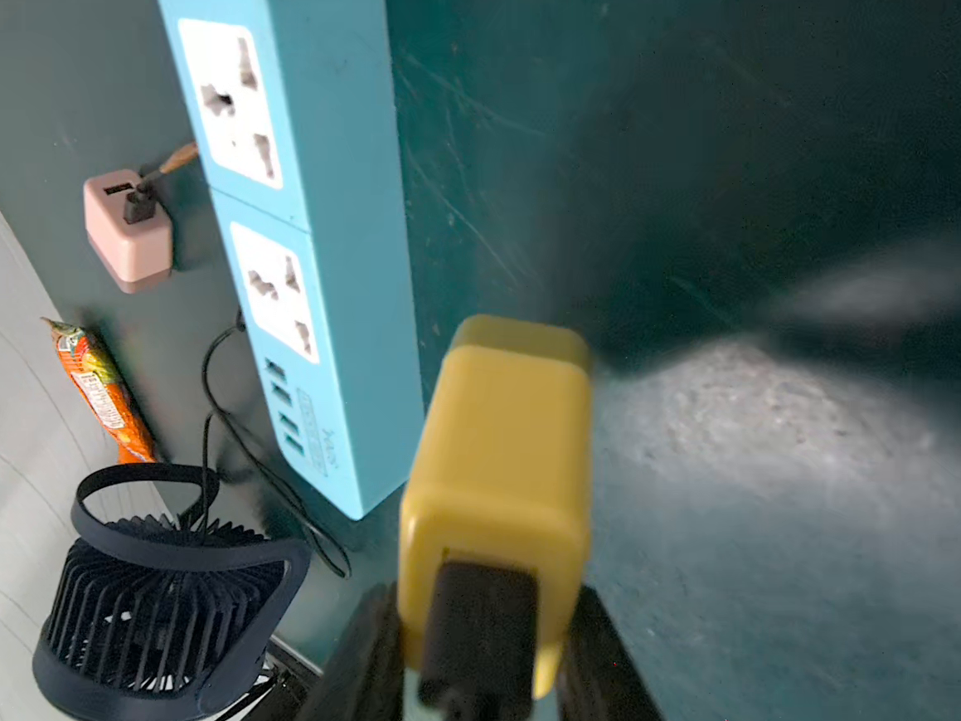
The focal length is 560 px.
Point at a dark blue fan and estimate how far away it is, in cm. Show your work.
Pixel: (162, 611)
Edge pixels: (62, 574), (275, 629)
Apparent size = sqrt((275 - 62)^2 + (629 - 574)^2) = 220 px
Physical size ≈ 12.8 cm
Distance = focal length * physical size / apparent size = 560 * 12.8 / 220 = 32.6 cm
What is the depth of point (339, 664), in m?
0.07
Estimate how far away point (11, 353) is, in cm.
66.6
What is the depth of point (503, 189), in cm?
13.3
